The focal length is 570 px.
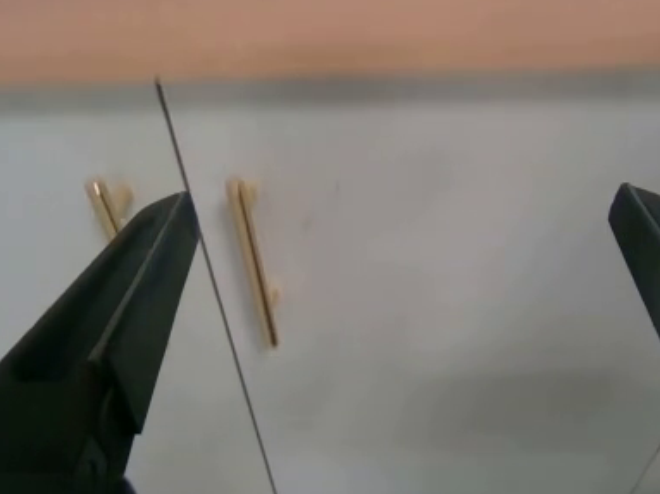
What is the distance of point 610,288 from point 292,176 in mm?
238

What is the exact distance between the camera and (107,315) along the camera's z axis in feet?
0.307

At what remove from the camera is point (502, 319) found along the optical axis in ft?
1.347

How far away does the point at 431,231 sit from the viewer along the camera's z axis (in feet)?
1.143

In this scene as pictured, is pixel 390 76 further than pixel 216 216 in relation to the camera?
No

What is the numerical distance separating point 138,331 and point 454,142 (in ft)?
0.779

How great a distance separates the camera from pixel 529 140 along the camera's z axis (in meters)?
0.298

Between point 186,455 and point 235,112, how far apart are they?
1.360ft

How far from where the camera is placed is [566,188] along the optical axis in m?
0.321

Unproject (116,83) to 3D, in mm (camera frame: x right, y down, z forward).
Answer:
(-103, -79, 274)

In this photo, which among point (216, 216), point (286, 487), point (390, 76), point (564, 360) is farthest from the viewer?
point (286, 487)

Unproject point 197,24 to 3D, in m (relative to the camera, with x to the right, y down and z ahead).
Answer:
(-0.071, -0.119, 0.300)

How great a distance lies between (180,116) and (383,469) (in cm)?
45.5

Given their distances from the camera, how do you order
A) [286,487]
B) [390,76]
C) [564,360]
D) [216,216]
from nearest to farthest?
[390,76] → [216,216] → [564,360] → [286,487]

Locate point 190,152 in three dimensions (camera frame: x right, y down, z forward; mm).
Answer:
(-76, -52, 311)

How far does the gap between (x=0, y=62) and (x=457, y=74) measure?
22.4 cm

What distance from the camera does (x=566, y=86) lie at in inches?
10.79

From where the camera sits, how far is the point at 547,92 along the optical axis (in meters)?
0.276

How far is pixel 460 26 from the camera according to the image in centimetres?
27.9

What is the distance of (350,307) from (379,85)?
0.177 m

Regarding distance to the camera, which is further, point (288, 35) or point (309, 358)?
point (309, 358)

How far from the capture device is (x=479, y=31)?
27.2 cm
